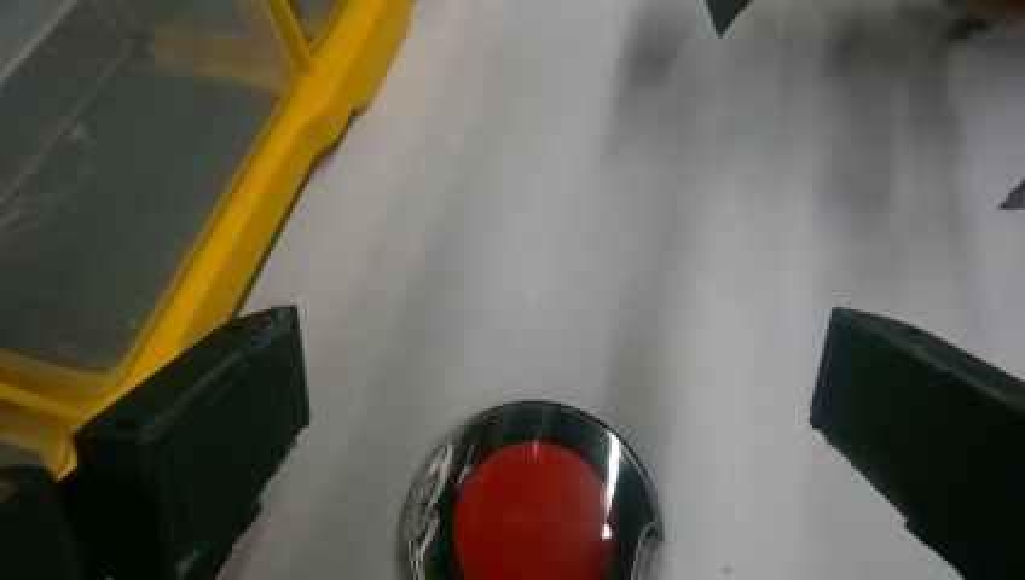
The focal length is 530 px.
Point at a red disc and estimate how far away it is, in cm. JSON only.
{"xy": [535, 523], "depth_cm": 12.7}
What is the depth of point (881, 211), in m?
0.18
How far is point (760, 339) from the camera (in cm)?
15.6
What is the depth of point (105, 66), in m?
0.10
